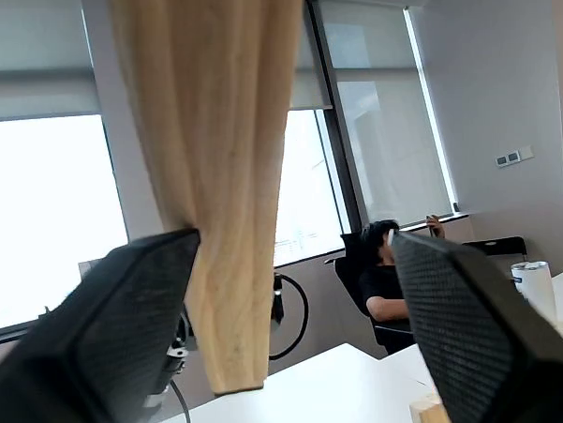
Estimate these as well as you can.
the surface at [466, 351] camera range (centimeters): 6
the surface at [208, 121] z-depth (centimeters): 8
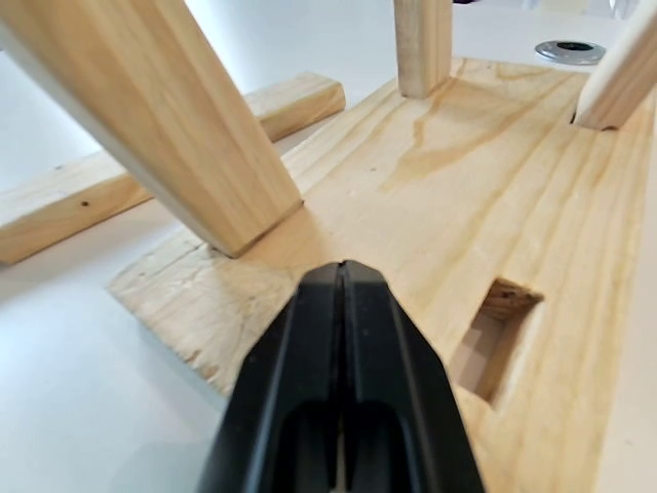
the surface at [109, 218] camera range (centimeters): 17
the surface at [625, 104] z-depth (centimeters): 14
